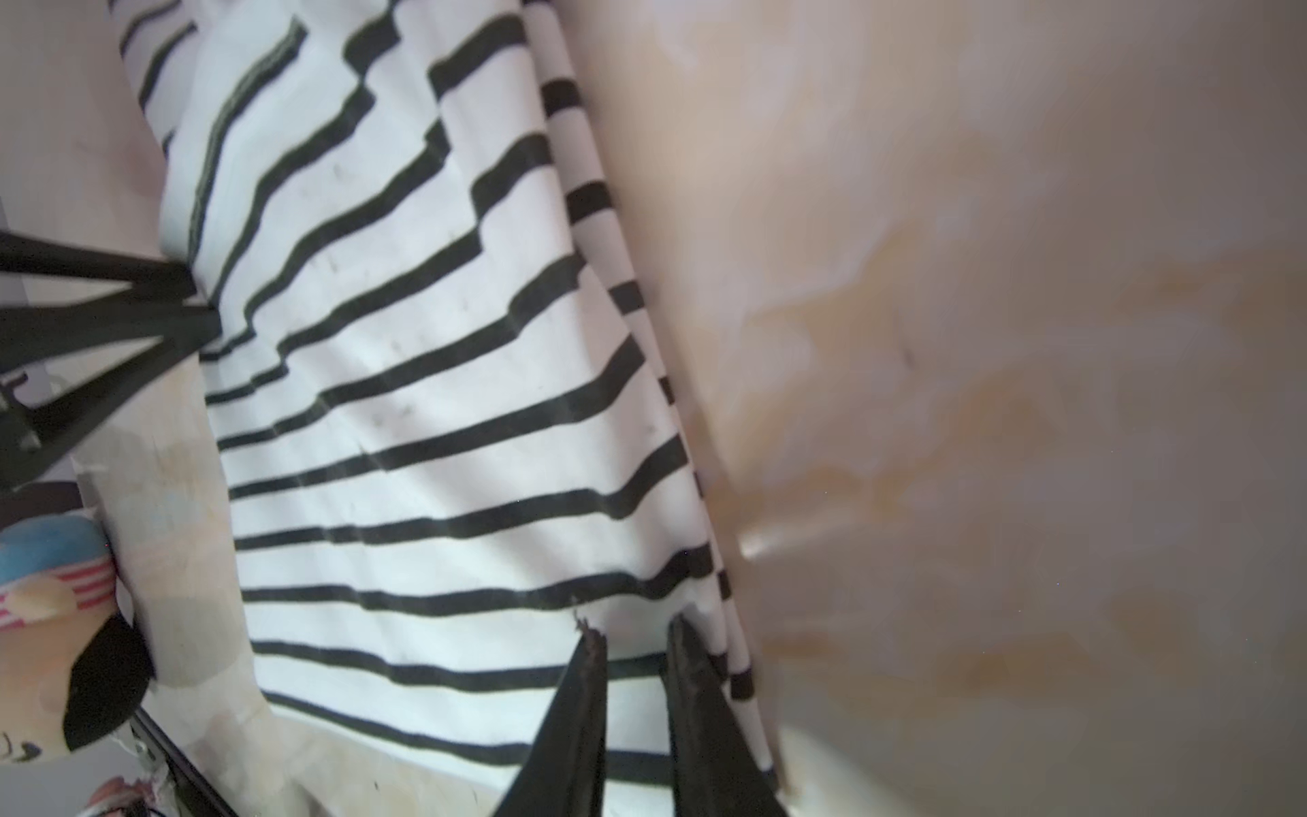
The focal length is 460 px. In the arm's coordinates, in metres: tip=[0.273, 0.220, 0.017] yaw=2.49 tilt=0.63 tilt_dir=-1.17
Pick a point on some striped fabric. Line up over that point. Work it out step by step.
Striped fabric: pixel (442, 412)
Spot straight below the gripper: (638, 642)
Offset right in the image ~ -0.044 m
Offset up in the image ~ 0.043 m
Image right, in the arm's axes = (cos(yaw), sin(yaw)) = (cos(2.49), sin(2.49)) = (-0.795, 0.606)
Image up, in the arm's axes = (-sin(yaw), cos(yaw)) = (-0.606, -0.795)
Move = offset right * image right + offset up * image up = -0.044 * (-0.795, 0.606) + 0.043 * (-0.606, -0.795) = (0.009, -0.061) m
Goal = tip + move = (0.273, 0.220) + (0.009, -0.061) = (0.282, 0.159) m
Length of the move = sqrt(0.009**2 + (-0.061)**2) = 0.062 m
Lined up before the move (within 0.02 m)? 0.062 >= 0.02, so no
